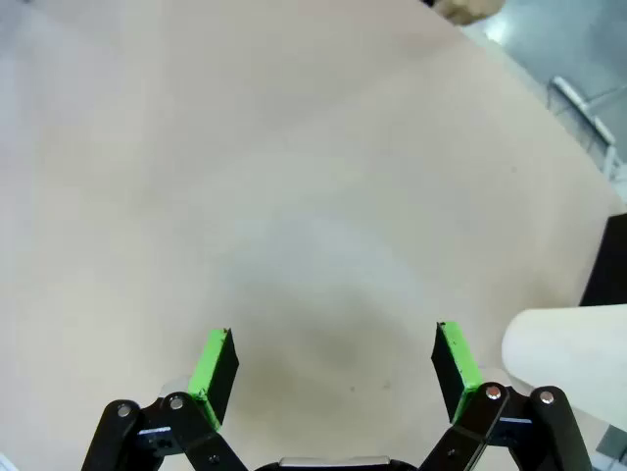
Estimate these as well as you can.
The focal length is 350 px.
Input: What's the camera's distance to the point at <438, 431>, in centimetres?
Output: It's roughly 25.1 cm from the lens.
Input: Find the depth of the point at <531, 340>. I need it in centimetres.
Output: The point at <531, 340> sits about 23.0 cm away.
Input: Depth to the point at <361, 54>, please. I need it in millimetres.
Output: Roughly 269 mm.
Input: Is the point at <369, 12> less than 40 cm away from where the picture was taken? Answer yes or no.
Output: Yes.
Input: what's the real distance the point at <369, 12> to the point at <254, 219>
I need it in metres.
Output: ~0.216 m
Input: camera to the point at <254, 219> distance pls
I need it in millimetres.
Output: About 248 mm.
